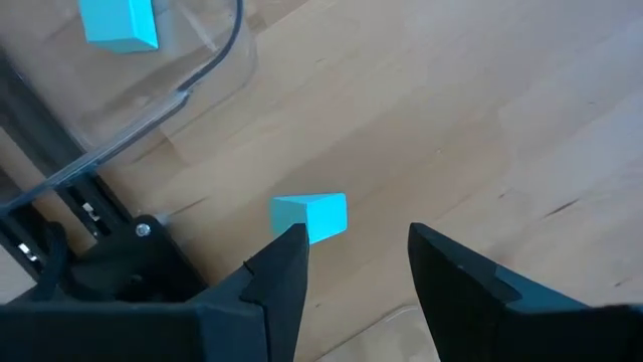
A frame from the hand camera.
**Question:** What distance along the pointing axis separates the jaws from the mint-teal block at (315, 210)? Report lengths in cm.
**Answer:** about 10.8 cm

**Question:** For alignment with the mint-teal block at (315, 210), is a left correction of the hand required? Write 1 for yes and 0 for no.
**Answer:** 1

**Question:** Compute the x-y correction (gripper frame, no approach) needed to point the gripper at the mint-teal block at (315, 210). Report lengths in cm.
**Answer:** left by 1.6 cm and down by 3.8 cm

